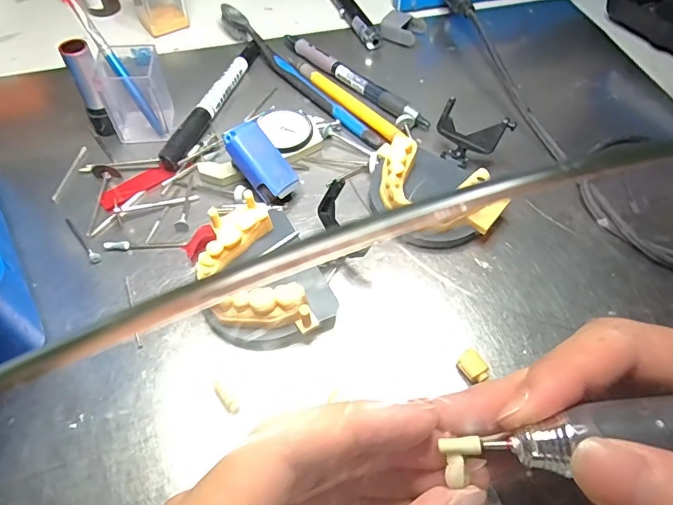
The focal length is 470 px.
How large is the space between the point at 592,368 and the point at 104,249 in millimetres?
236

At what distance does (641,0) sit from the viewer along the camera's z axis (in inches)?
15.27

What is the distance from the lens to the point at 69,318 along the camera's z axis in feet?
0.775

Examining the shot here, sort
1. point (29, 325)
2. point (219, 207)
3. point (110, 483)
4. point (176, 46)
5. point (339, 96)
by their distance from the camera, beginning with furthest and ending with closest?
point (176, 46) > point (339, 96) > point (219, 207) > point (29, 325) > point (110, 483)

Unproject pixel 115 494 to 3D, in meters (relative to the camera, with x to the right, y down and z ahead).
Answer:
(-0.089, 0.098, 0.192)

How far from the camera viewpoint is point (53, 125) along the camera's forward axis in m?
0.321

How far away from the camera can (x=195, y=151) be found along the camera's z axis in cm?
30.1

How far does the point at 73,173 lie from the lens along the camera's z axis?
0.294 m

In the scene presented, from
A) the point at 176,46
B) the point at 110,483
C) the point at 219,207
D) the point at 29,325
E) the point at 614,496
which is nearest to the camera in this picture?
the point at 614,496

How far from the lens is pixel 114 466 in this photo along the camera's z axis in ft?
0.649

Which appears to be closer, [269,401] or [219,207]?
[269,401]

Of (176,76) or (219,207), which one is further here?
(176,76)

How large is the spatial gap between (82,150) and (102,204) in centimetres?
5.3

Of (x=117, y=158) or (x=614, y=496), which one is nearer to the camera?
(x=614, y=496)

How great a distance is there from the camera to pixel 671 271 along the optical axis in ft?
0.812

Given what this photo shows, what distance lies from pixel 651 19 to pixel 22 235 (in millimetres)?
460

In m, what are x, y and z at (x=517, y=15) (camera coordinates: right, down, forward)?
(0.172, -0.226, 0.453)

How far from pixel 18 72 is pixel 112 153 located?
133 millimetres

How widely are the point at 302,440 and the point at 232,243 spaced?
0.431ft

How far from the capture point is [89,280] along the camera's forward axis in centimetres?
25.0

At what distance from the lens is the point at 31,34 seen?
15.11 inches

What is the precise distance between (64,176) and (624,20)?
432 mm

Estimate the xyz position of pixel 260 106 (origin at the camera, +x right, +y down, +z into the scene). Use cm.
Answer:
(-5.3, -10.2, 33.3)
